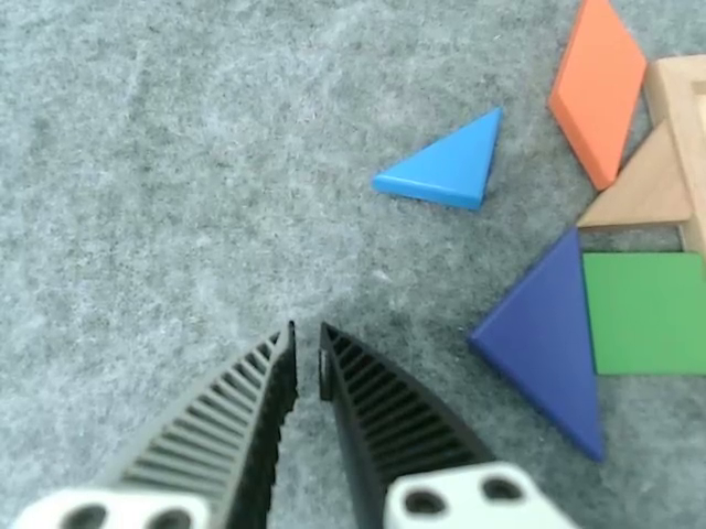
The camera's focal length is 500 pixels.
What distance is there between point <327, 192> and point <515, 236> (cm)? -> Approx. 6.0 cm.
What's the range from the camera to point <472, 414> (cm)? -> Approx. 14.7 cm.
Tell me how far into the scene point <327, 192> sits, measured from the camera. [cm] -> Approx. 15.8 cm.
